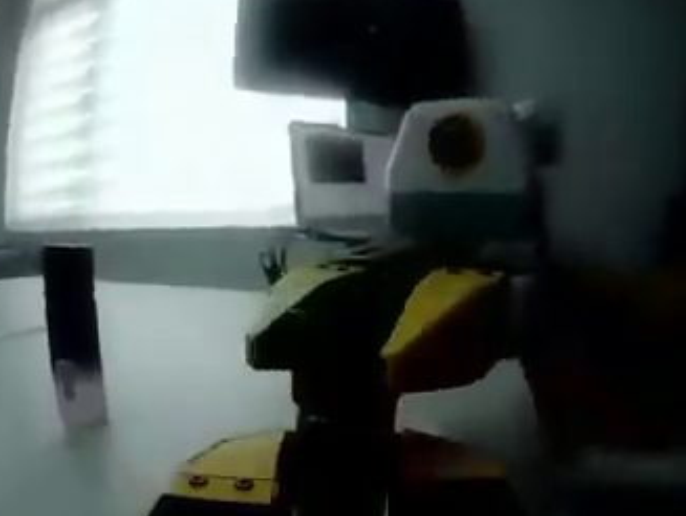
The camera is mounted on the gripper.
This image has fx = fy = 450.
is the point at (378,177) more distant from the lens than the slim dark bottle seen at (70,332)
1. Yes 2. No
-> 1.
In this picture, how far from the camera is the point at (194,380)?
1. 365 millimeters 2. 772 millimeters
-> 1.
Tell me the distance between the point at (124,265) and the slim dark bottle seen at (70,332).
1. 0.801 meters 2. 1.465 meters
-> 2.
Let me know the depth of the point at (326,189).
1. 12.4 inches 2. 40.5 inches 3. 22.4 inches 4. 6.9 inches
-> 2.
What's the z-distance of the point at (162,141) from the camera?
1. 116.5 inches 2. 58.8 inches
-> 2.
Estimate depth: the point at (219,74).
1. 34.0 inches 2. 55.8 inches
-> 2.
